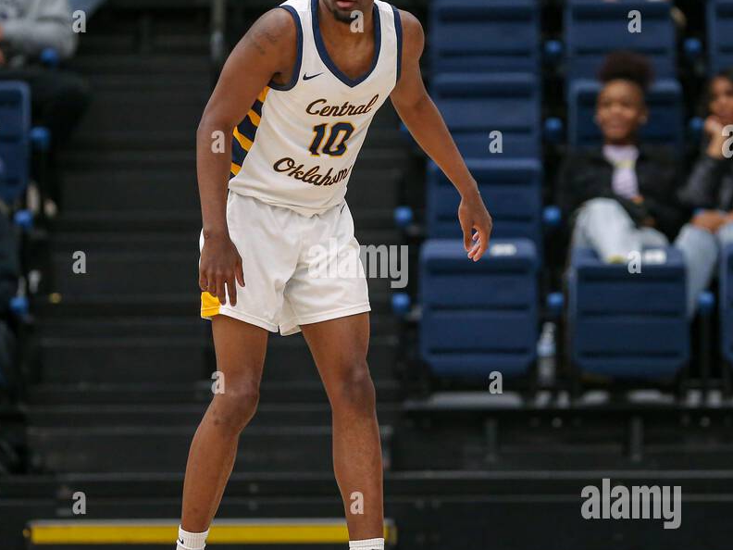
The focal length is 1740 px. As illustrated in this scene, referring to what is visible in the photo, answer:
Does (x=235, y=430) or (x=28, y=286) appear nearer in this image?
(x=235, y=430)

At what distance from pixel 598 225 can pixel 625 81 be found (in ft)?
2.82

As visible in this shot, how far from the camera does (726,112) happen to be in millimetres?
7647

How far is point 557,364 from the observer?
7330mm

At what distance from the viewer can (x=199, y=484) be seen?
452 cm

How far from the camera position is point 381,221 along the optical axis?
328 inches

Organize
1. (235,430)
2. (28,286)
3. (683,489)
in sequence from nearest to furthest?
(235,430)
(683,489)
(28,286)

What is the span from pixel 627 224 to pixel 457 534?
1592 mm

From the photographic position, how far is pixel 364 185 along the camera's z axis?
8.56 metres

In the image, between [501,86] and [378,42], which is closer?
[378,42]

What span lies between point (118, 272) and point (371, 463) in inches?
149

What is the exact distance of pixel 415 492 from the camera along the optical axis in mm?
6573

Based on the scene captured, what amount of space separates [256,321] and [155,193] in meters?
4.09

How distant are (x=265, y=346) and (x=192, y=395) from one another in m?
3.09

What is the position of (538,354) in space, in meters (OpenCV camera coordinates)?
(0.71, 0.33, 7.17)

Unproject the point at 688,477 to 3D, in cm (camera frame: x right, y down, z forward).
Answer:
(122, 77, 658)

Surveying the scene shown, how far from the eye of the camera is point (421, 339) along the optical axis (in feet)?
23.4

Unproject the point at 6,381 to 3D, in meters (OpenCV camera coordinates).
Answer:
(-1.48, 0.44, 7.10)

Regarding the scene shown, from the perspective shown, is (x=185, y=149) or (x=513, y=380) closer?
(x=513, y=380)

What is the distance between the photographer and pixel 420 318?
7198mm

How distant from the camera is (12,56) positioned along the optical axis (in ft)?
28.2

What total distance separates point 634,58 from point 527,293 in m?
1.36

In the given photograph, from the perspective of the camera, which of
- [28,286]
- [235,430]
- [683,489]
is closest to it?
[235,430]
